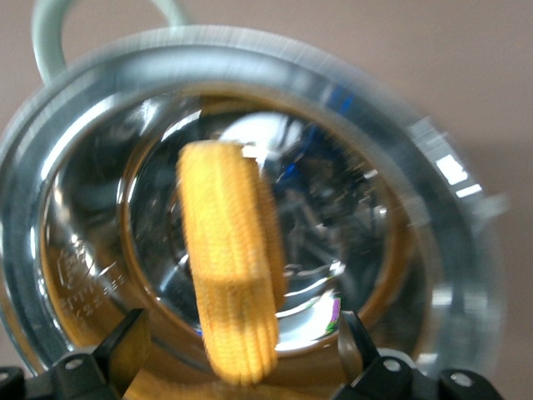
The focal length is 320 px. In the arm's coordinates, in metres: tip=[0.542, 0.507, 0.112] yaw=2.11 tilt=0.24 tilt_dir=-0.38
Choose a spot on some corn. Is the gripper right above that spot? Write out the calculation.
Corn: pixel (228, 266)
Spot straight below the gripper: (249, 314)
Gap right in the image: about -0.010 m
Gap up in the image: about 0.026 m
Image right, in the arm's axes = (cos(yaw), sin(yaw)) = (cos(2.11), sin(2.11)) = (-0.513, 0.858)
Image up, in the arm's axes = (-sin(yaw), cos(yaw)) = (-0.858, -0.513)
Move = gap right * image right + gap up * image up = -0.010 * (-0.513, 0.858) + 0.026 * (-0.858, -0.513) = (-0.017, -0.022) m
Target = tip + move = (0.542, 0.507) + (-0.017, -0.022) = (0.525, 0.485) m
Distance to move = sqrt((-0.017)^2 + (-0.022)^2) = 0.028 m
Lined up (within 0.02 m)? 0.028 >= 0.02, so no
